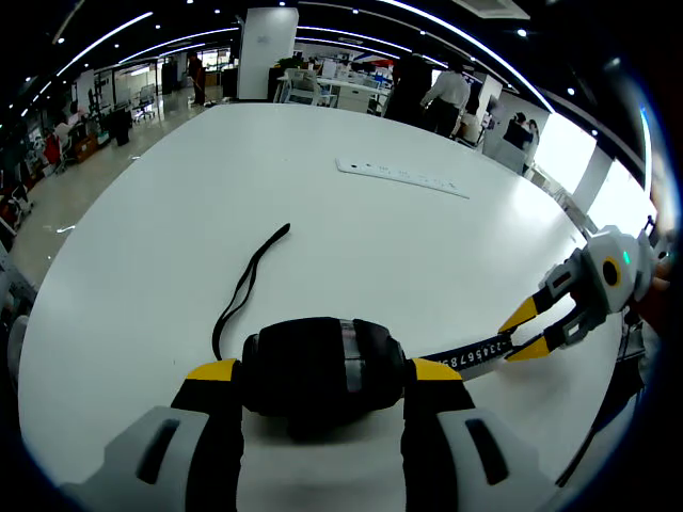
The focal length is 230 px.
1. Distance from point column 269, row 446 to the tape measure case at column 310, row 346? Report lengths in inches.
3.9 inches
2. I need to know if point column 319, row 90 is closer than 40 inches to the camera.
no
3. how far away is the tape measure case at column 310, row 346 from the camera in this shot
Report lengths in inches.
3.3 inches
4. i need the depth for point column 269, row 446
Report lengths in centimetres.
10.6 centimetres
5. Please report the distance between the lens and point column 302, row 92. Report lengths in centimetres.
223.2 centimetres
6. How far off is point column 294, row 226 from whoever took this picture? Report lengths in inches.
9.7 inches
